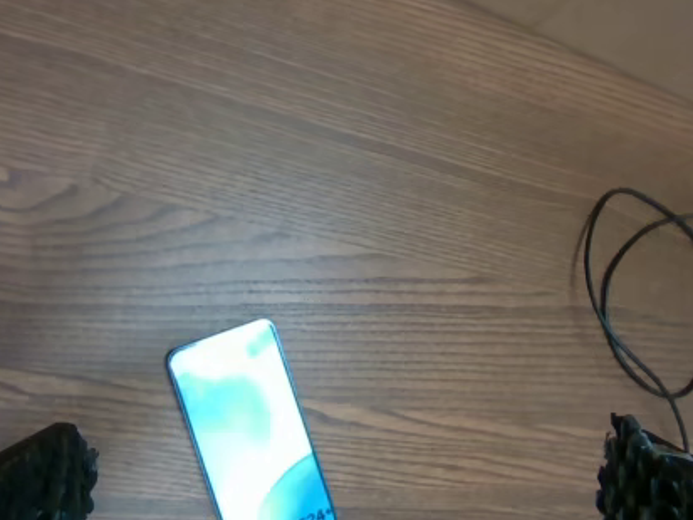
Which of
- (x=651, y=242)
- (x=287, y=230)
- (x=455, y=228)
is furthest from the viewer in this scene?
(x=651, y=242)

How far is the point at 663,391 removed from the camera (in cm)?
54.1

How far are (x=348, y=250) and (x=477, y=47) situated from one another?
0.240m

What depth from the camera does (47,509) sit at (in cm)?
8.5

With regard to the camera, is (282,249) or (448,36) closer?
(282,249)

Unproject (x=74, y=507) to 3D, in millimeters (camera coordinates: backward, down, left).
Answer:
(-93, 42, 46)

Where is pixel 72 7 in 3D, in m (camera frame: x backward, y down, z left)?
(-0.374, -0.174, 0.188)

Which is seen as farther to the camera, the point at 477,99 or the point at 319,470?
the point at 477,99

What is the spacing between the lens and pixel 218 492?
36.2cm

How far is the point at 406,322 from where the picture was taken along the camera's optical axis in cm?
44.0

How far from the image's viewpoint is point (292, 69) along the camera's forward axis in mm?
432

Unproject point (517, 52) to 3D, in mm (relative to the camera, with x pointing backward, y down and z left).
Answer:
(-527, -202, -167)

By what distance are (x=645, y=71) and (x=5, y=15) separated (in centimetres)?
59.1

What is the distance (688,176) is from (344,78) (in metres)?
0.419

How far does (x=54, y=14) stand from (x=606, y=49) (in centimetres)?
50.4

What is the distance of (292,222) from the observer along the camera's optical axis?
41.4cm

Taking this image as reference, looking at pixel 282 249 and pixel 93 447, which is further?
pixel 282 249

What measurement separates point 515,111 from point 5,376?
1.521ft

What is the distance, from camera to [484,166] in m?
0.492

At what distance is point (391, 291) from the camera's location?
1.441 feet

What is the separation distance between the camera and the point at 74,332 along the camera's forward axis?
0.347 meters

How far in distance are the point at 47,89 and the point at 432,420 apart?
36.8 centimetres

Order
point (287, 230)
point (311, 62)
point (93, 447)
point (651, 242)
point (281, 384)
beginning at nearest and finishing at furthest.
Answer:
point (93, 447), point (281, 384), point (287, 230), point (311, 62), point (651, 242)
